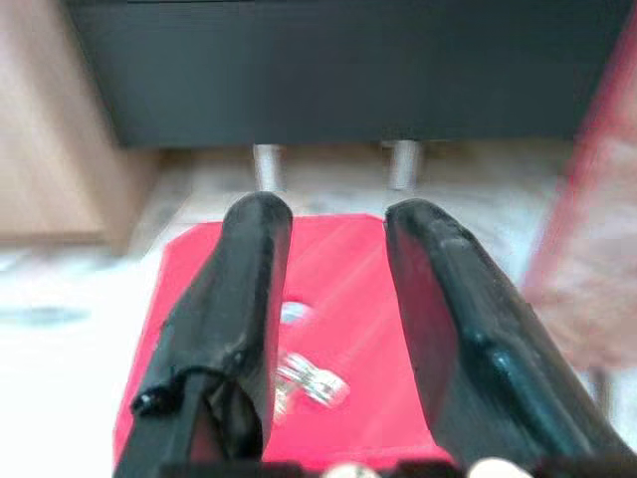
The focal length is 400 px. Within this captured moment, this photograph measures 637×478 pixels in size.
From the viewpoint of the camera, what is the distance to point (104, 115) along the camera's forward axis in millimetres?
929

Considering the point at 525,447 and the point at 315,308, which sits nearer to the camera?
the point at 525,447

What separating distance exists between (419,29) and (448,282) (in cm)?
91.6

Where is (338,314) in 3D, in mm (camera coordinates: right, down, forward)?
(21, 72, 345)

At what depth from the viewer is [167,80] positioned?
2.908 ft

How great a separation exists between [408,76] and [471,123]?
0.701 feet

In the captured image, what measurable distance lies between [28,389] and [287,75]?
82.7 centimetres

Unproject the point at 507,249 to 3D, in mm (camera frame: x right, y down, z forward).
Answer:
(497, 48, 1013)

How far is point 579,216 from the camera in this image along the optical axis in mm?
368

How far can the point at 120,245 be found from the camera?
99.9 cm

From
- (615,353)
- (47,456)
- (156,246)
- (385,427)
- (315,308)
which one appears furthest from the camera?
(156,246)

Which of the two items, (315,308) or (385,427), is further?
(315,308)

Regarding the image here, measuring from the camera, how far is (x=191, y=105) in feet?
3.03

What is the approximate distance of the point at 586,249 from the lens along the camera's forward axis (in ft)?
1.29

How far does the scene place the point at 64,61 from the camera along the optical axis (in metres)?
0.81

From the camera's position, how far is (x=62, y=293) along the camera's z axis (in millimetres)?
919

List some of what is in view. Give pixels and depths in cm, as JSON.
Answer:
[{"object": "keys", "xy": [309, 377], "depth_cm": 29.6}]

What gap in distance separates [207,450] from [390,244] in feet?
0.19
